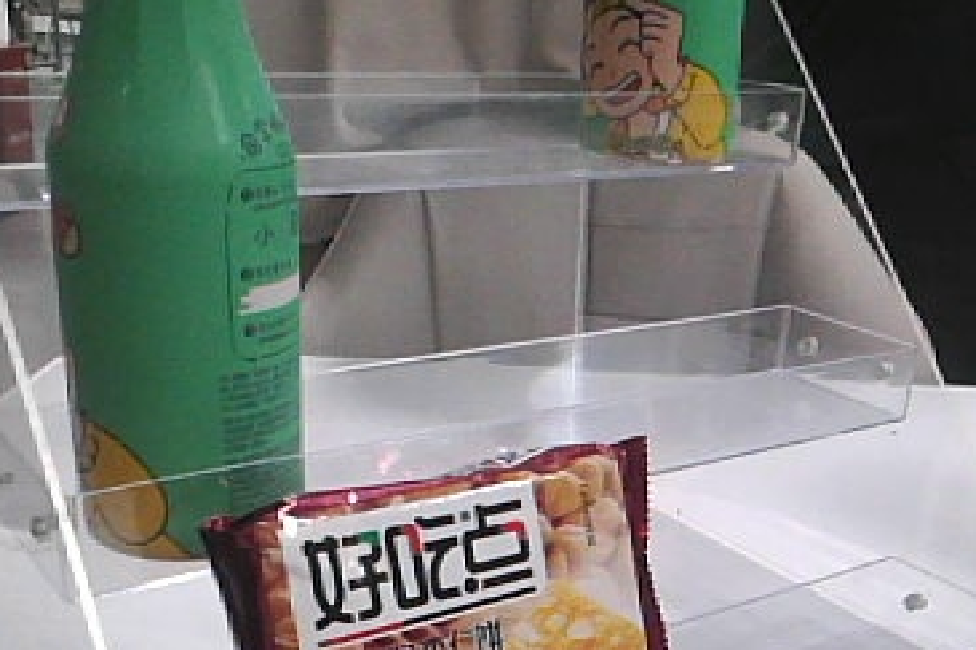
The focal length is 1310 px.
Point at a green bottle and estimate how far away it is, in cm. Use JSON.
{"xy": [167, 151], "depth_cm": 33.6}
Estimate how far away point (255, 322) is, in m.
0.362
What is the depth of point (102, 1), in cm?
33.5
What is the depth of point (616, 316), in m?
1.112
